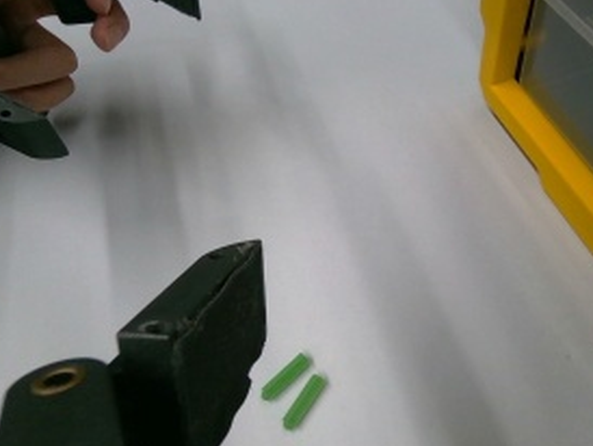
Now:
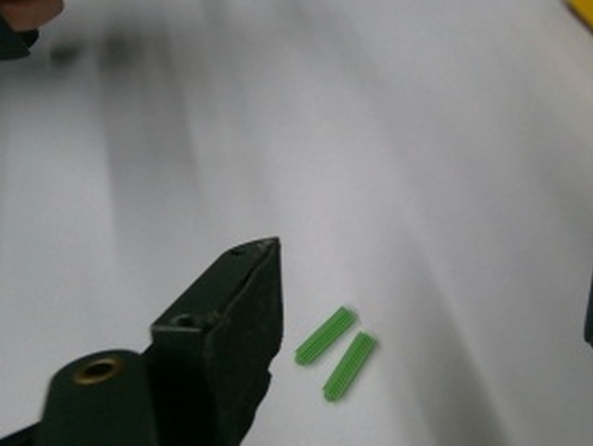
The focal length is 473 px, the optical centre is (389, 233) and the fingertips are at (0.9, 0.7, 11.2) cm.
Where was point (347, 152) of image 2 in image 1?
[310, 223]
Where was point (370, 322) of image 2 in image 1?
[323, 366]
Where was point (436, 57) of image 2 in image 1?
[386, 145]
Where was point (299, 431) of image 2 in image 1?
out of view
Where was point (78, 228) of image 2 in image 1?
[78, 279]
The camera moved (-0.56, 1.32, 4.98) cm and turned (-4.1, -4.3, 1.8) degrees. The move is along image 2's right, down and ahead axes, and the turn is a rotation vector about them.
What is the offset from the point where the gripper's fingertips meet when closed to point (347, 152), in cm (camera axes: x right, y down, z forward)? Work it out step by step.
In image 1: (310, 223)
Lens distortion: small
With the camera's turn undone = (310, 223) rotated by (4.1, 4.3, -1.8) degrees = (345, 191)
Parallax in y = 191 - 152 = 39 px
Pixels from centre = 191 - 233 = -42 px
Depth = (focal length * move down - pixels from centre * move ahead) / parallax = (473 * 1.32 - (-42) * 4.98) / 39 = (624.36 - (-209.16)) / 39 = 833.52 / 39 = 21.4 cm
Right of the camera = (x - centre x) * depth / focal length = (347 - 389) * 21.4 / 473 = -1.9 cm
Down from the camera = (y - centre y) * depth / focal length = (152 - 233) * 21.4 / 473 = -3.7 cm
Offset = (right, down, depth) - fingertips = (-1.9, -3.7, 21.4) - (0.9, 0.7, 11.2) = (-2.8, -4.4, 10.2) cm
Between the fingers? no
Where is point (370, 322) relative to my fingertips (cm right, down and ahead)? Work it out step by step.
In image 1: (323, 366)
Lens distortion: small
With the camera's turn undone = (323, 366) rotated by (4.1, 4.3, -1.8) degrees = (363, 331)
Parallax in y = 331 - 322 = 9 px, too small to triangulate
Estimated depth ≈ 17.5 cm
Right of the camera = (x - centre x) * depth / focal length = (370 - 389) * 17.5 / 473 = -0.7 cm
Down from the camera = (y - centre y) * depth / focal length = (322 - 233) * 17.5 / 473 = 3.3 cm
Offset = (right, down, depth) - fingertips = (-0.7, 3.3, 17.5) - (0.9, 0.7, 11.2) = (-1.6, 2.6, 6.3) cm
Between the fingers? no
